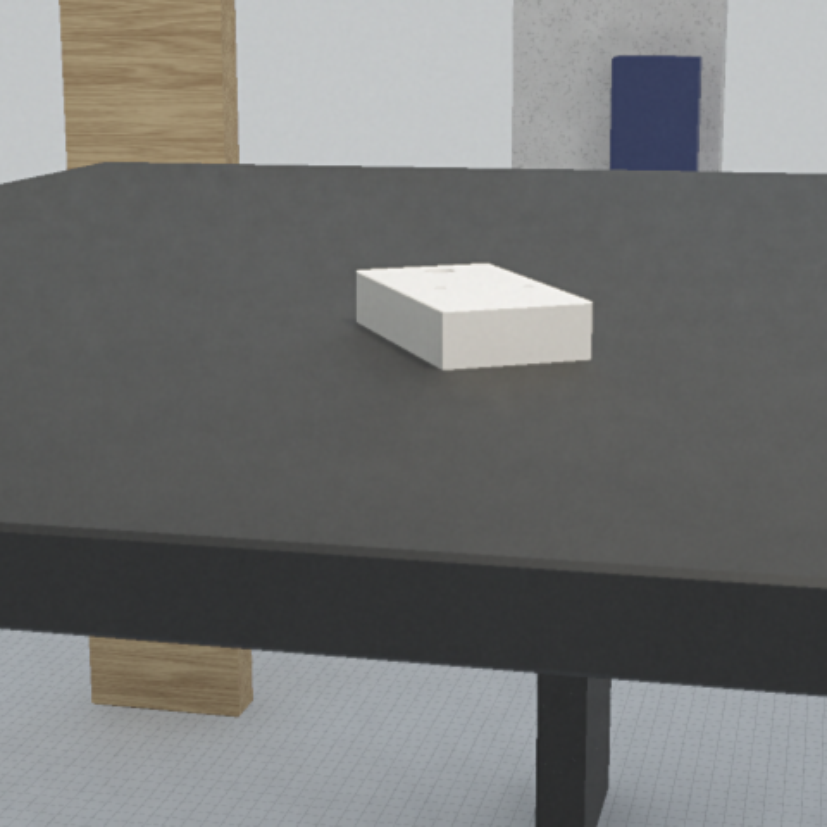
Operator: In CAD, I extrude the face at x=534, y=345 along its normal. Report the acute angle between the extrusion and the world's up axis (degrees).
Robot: 90
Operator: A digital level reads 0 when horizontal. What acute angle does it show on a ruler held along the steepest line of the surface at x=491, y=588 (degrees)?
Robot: 90
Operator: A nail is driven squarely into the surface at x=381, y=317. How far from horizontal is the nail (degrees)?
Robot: 0
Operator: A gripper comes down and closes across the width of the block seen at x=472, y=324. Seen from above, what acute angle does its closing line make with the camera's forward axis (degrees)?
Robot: 71
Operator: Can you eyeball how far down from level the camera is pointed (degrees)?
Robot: 13
